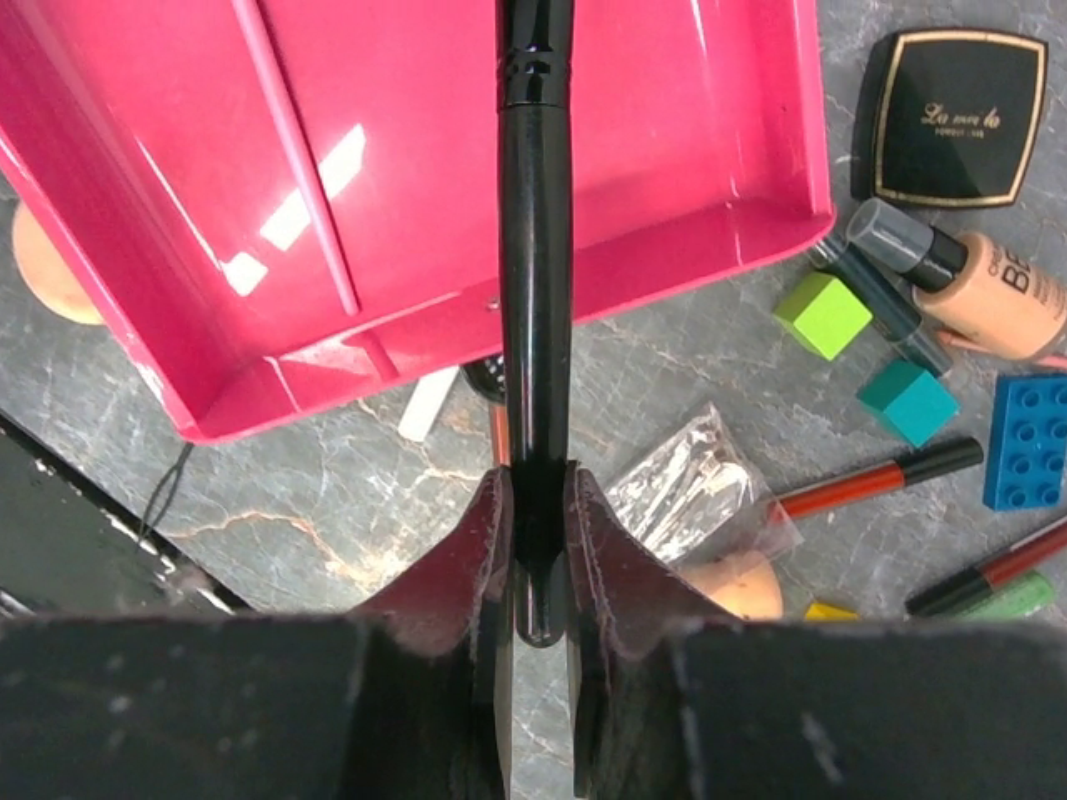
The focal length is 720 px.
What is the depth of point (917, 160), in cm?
28.2
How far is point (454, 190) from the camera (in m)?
0.191
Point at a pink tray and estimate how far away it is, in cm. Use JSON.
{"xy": [275, 312], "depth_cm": 20.0}
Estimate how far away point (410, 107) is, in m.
0.180
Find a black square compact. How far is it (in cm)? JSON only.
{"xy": [952, 84], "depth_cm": 27.5}
